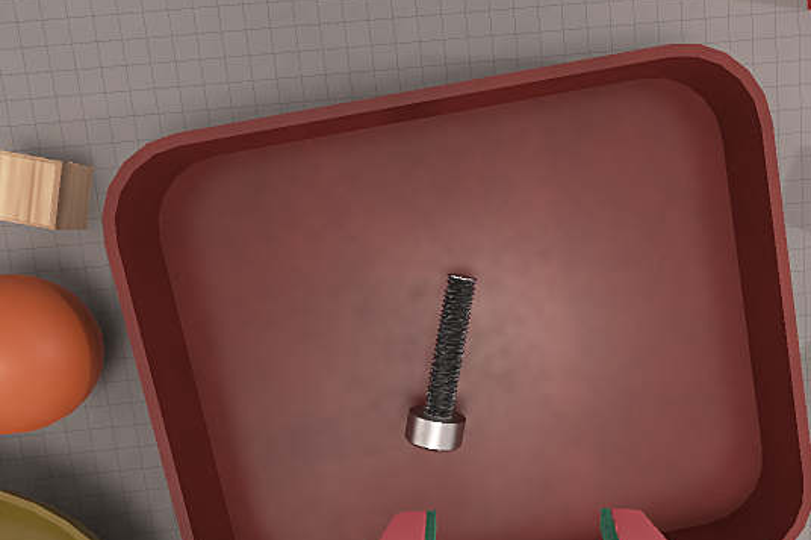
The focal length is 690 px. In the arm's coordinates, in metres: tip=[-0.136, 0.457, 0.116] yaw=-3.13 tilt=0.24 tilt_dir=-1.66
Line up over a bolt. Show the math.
Bolt: at (438, 412)
Spot straight below the gripper: (485, 373)
Offset right in the picture ≈ -0.019 m
Offset up in the picture ≈ -0.012 m
Picture right, in the arm's axes = (cos(yaw), sin(yaw)) = (cos(-3.13), sin(-3.13)) = (-1.000, -0.012)
Picture up, in the arm's axes = (-sin(yaw), cos(yaw)) = (0.012, -1.000)
Move = offset right × picture right + offset up × picture up = -0.019 × (-1.000, -0.012) + (-0.012) × (0.012, -1.000) = (0.019, 0.012) m
Target = tip + move = (-0.136, 0.457) + (0.019, 0.012) = (-0.117, 0.469) m
Length of the move = √(0.019² + 0.012²) = 0.022 m
Lined up to begin with (within 0.02 m)? 0.022 ≥ 0.02, so no
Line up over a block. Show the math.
Block: at (44, 191)
Spot straight below the gripper: (485, 373)
Offset right in the picture ≈ -0.156 m
Offset up in the picture ≈ 0.072 m
Picture right, in the arm's axes = (cos(yaw), sin(yaw)) = (cos(-3.13), sin(-3.13)) = (-1.000, -0.012)
Picture up, in the arm's axes = (-sin(yaw), cos(yaw)) = (0.012, -1.000)
Move = offset right × picture right + offset up × picture up = -0.156 × (-1.000, -0.012) + 0.072 × (0.012, -1.000) = (0.157, -0.070) m
Target = tip + move = (-0.136, 0.457) + (0.157, -0.070) = (0.021, 0.387) m
Length of the move = √(0.157² + (-0.070)²) = 0.172 m
Lined up to begin with (within 0.02 m)? 0.172 ≥ 0.02, so no
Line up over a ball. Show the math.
Ball: at (44, 353)
Spot straight below the gripper: (485, 373)
Offset right in the picture ≈ -0.149 m
Offset up in the picture ≈ 0.019 m
Picture right, in the arm's axes = (cos(yaw), sin(yaw)) = (cos(-3.13), sin(-3.13)) = (-1.000, -0.012)
Picture up, in the arm's axes = (-sin(yaw), cos(yaw)) = (0.012, -1.000)
Move = offset right × picture right + offset up × picture up = -0.149 × (-1.000, -0.012) + 0.019 × (0.012, -1.000) = (0.149, -0.017) m
Target = tip + move = (-0.136, 0.457) + (0.149, -0.017) = (0.013, 0.440) m
Length of the move = √(0.149² + (-0.017)²) = 0.150 m
Lined up to begin with (within 0.02 m)? 0.150 ≥ 0.02, so no
